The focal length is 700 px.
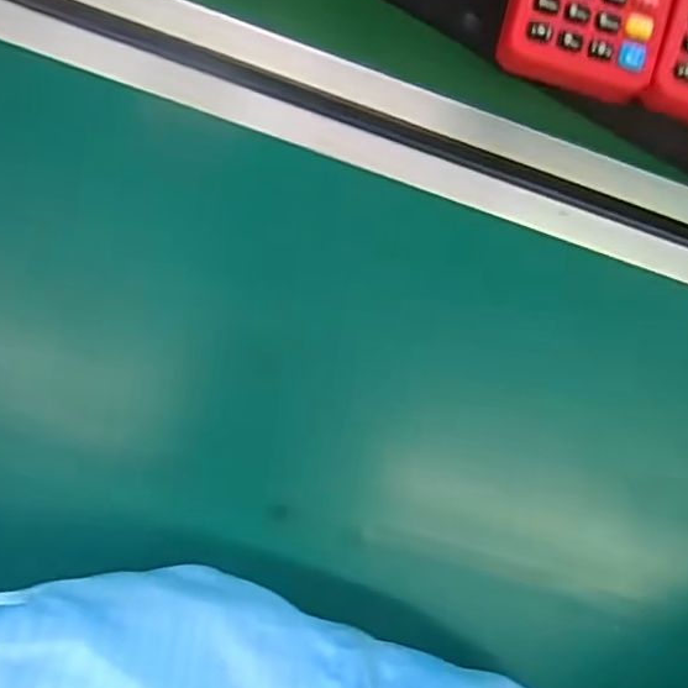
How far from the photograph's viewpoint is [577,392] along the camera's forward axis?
0.473 meters

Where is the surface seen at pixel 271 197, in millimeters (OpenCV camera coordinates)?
(-55, -108, 518)

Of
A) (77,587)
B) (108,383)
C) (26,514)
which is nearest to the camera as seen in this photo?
(77,587)

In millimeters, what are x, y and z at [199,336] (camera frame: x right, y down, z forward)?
(-109, -5, 518)

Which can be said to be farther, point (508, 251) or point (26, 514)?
point (508, 251)

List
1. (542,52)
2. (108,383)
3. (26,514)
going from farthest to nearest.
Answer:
(108,383), (26,514), (542,52)

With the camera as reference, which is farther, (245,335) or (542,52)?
(245,335)

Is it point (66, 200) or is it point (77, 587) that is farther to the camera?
point (66, 200)

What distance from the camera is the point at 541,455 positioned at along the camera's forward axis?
48.4cm

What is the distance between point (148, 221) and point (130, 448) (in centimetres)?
16.3

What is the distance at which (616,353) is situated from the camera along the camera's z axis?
45.7cm

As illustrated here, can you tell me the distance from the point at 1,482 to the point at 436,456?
29.8 centimetres

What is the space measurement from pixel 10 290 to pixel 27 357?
45 millimetres

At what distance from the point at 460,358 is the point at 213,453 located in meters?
0.196

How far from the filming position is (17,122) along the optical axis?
16.37 inches

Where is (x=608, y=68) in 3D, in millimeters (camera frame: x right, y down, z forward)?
(104, -109, 288)

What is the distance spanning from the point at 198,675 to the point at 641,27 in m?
0.284

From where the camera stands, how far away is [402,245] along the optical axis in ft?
1.719

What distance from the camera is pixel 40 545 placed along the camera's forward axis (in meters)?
0.443

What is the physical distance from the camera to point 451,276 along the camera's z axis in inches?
20.33

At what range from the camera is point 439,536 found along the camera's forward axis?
50.7 centimetres

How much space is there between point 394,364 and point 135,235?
212mm

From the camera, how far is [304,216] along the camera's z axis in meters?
0.523
